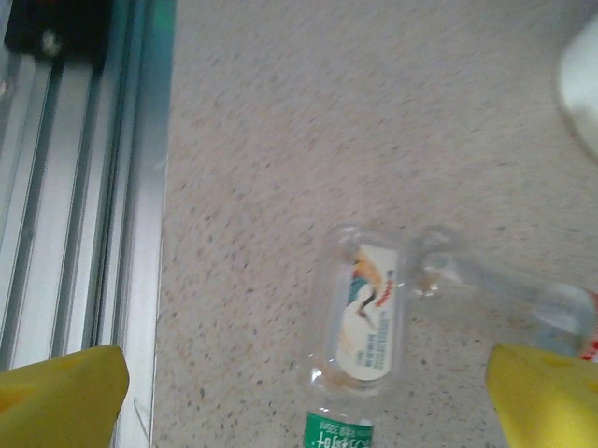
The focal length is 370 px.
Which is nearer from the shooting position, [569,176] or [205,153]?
[205,153]

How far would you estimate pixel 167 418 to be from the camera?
22.8 cm

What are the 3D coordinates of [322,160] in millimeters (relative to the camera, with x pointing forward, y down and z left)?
(304, -56, -19)

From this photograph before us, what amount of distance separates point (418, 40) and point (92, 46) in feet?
0.98

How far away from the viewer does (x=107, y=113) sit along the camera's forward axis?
0.28 metres

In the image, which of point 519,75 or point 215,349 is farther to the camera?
point 519,75

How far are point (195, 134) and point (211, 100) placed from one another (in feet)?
0.12

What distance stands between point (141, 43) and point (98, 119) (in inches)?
3.36

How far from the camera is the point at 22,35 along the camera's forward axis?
0.929ft

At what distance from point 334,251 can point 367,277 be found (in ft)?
0.10

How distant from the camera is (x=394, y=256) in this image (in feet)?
0.73

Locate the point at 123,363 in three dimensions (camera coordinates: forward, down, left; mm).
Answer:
(93, 35, 45)

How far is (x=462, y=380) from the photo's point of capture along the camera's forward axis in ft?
0.88

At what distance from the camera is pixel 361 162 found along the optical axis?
0.31m

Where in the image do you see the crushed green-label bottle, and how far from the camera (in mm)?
[363,327], 209 mm

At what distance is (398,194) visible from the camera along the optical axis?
1.004 ft

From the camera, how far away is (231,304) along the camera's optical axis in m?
0.26

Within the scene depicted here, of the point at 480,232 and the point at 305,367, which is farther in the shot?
the point at 480,232
